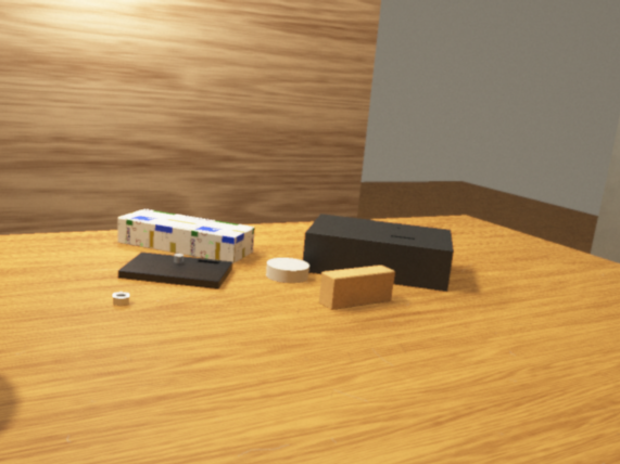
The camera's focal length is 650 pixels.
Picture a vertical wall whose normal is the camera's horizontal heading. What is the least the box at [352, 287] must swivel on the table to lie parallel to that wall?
34 deg
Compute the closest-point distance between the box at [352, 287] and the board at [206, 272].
90 mm
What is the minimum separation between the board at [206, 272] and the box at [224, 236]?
18 mm
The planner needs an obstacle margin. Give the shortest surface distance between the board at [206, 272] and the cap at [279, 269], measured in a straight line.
34 mm
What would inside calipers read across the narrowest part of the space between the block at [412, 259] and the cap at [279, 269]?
4 mm
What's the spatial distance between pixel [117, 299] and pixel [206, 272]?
100 mm
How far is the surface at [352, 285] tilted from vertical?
0 deg
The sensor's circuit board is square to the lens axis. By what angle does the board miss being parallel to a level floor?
77 deg
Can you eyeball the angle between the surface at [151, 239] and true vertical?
0 deg
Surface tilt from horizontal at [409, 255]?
90 deg
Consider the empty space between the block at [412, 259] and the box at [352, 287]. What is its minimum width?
39 mm
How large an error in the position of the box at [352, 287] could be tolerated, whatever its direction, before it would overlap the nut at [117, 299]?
159 mm
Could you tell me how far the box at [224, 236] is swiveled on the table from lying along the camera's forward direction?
73 deg
